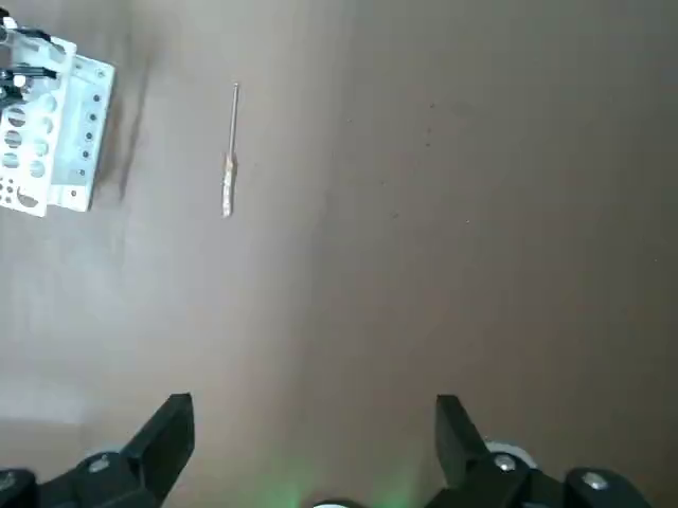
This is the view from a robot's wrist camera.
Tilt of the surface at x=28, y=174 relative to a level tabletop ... 4°
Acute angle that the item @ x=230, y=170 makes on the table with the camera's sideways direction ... 86°
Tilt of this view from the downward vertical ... 9°
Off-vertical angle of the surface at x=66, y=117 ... 11°
